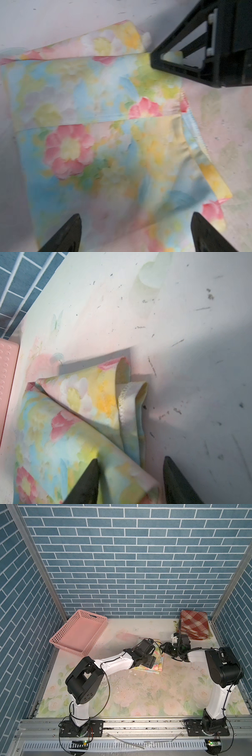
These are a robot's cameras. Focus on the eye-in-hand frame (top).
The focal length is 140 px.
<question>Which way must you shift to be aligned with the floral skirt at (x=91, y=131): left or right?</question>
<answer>Left.</answer>
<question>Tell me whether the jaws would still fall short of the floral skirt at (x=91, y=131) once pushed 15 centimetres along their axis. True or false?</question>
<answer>False.</answer>
